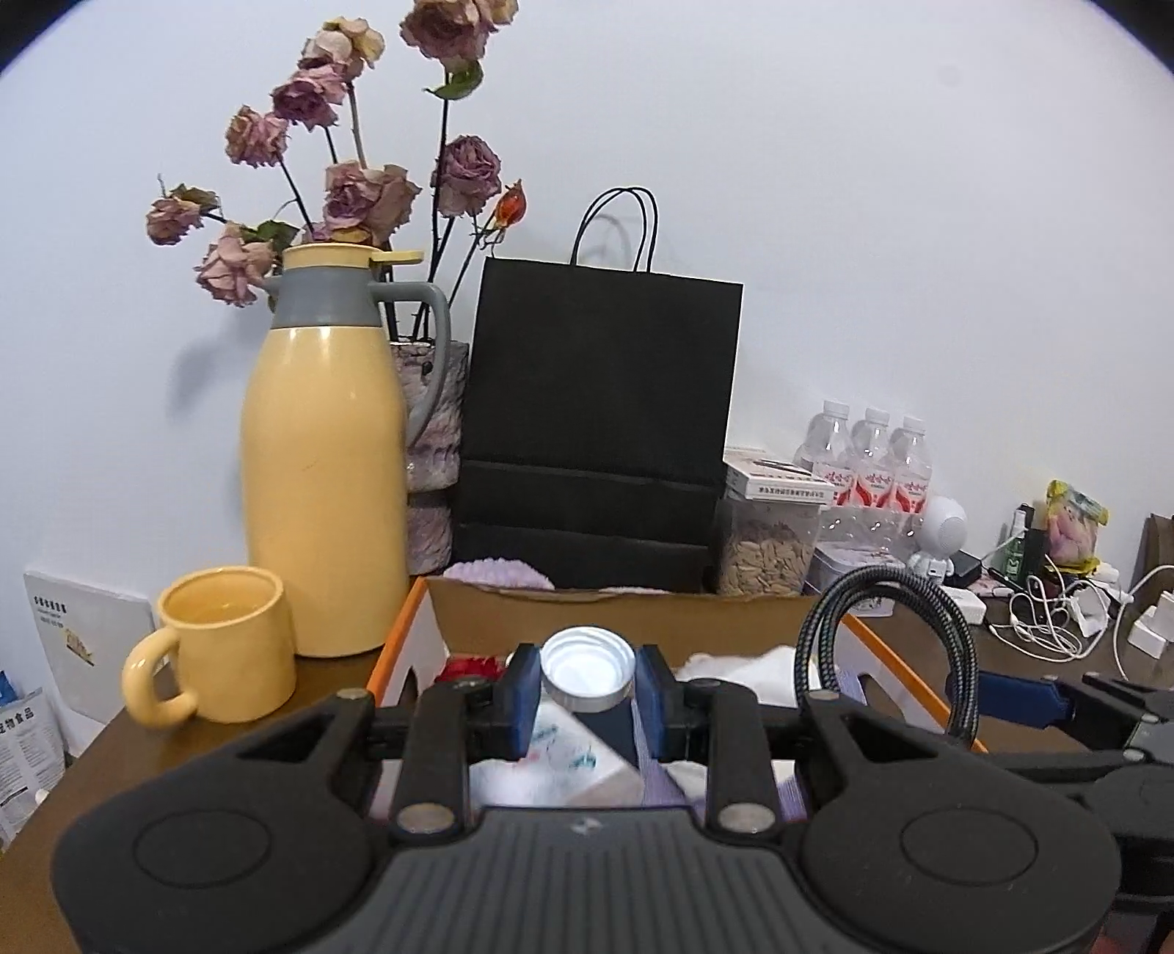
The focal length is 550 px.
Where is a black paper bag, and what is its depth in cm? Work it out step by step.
Location: (602, 425)
Edge pixels: (469, 374), (728, 400)
Size in pixels = √((728 - 469)² + (400 - 374)²) = 260 px
Real size ≈ 24.7 cm
Distance = focal length · real size / size in pixels = 550 · 24.7 / 260 = 52.2 cm
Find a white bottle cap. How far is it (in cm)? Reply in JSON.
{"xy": [588, 667], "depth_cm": 16.0}
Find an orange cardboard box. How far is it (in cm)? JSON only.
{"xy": [661, 606], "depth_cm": 40.4}
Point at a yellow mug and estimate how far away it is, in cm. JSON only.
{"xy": [221, 646], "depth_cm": 27.3}
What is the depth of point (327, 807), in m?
0.06
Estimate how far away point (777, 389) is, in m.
0.61
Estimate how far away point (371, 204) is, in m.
0.35
